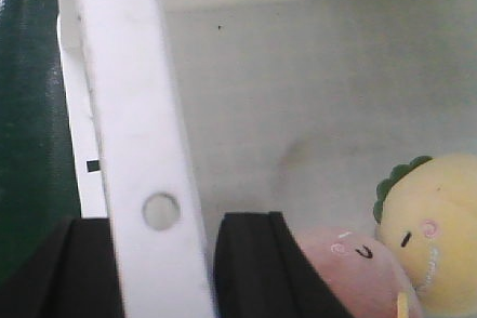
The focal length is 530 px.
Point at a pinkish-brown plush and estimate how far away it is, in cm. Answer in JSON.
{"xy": [368, 279], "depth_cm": 24.3}
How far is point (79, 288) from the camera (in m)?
0.09
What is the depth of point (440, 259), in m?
0.27
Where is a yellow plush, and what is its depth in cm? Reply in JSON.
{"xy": [451, 212], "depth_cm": 28.0}
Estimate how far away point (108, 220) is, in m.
0.10
